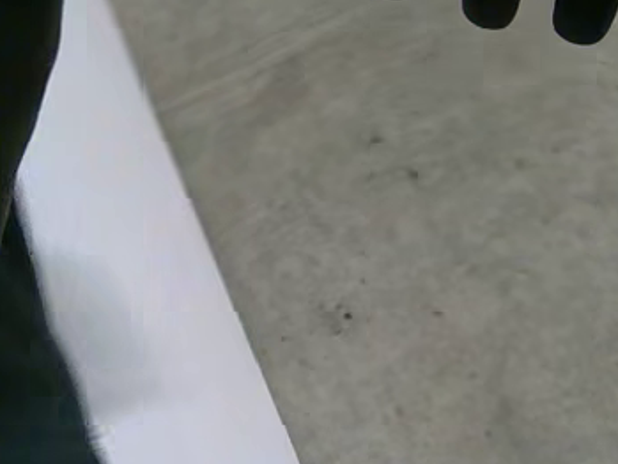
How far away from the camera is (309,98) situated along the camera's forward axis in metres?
0.549

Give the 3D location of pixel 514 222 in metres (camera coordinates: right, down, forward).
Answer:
(0.151, -0.007, 0.505)

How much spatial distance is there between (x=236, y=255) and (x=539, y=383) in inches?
9.76

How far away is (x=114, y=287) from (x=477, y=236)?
26.8 cm

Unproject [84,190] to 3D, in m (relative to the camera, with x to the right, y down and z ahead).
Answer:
(-0.120, -0.022, 0.386)

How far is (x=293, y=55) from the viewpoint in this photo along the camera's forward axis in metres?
0.555

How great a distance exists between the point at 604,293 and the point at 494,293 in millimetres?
78

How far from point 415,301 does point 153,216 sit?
197 millimetres

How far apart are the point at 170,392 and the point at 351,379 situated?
18.5cm

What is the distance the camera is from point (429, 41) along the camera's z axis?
532 millimetres

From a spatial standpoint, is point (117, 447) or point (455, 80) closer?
point (117, 447)

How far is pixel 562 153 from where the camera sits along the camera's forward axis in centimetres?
50.2

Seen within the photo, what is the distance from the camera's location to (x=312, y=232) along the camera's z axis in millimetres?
538

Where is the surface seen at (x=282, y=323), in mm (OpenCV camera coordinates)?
(-20, 70, 537)

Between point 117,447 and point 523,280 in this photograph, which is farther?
point 523,280

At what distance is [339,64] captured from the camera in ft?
1.792

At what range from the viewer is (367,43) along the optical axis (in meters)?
0.543

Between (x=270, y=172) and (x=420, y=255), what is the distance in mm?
134

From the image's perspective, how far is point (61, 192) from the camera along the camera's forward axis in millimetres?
358

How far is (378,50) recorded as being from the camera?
0.540 metres
